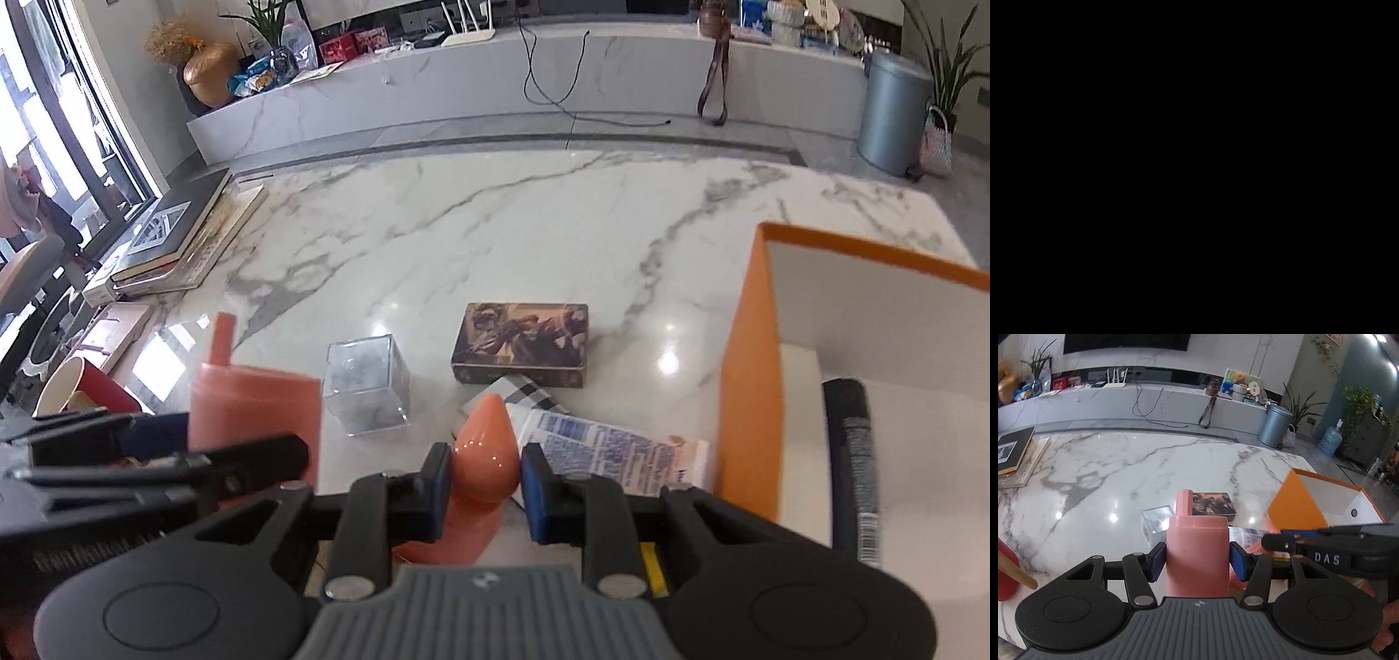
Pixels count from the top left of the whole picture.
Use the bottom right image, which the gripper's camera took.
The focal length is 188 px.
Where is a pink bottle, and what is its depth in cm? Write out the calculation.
Pixel: (1197, 532)
Endpoints: (1166, 543), (1229, 543)
Apparent size = 1229 - 1166 = 63 px
Real size ≈ 4.5 cm
Distance from the camera = focal length · real size / apparent size = 188 · 4.5 / 63 = 13.4 cm
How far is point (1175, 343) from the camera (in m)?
1.201
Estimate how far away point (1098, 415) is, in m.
1.403
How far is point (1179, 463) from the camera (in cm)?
44.8
